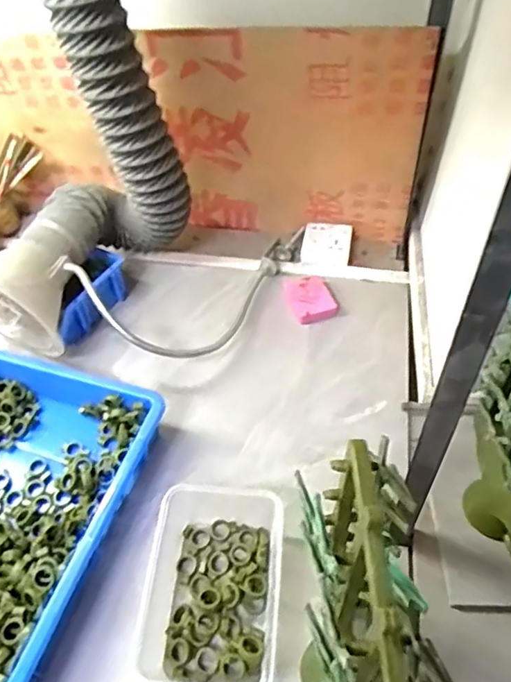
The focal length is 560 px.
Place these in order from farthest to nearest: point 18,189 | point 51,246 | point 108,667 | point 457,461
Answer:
point 18,189 → point 51,246 → point 457,461 → point 108,667

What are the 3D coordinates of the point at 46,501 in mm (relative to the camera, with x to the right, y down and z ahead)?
(-288, 217, 749)

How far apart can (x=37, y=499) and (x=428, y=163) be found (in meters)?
0.851

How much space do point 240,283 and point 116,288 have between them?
8.82 inches

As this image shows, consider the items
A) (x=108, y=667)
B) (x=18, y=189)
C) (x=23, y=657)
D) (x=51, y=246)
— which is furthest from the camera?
(x=18, y=189)

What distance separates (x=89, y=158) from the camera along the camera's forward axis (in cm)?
107.0

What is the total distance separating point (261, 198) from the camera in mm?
1073

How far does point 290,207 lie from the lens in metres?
1.076

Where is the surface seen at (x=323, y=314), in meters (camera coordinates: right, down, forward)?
(0.112, -0.047, 0.956)

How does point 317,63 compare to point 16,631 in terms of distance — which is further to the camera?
point 317,63

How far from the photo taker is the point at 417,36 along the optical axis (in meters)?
0.805

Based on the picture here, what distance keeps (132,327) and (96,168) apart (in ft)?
1.165

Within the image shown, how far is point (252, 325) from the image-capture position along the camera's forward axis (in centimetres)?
95.8

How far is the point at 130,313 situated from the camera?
38.96 inches

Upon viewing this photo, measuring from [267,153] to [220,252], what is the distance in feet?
0.746

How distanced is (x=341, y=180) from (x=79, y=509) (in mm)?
701

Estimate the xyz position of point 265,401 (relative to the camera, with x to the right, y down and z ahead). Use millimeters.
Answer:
(11, 91, 860)

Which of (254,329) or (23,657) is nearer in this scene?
(23,657)

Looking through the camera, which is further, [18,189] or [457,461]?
[18,189]

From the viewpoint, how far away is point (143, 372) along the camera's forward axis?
94.8cm

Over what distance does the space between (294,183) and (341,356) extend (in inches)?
13.71

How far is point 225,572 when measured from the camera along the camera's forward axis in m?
0.689

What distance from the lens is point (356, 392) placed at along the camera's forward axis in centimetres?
86.8
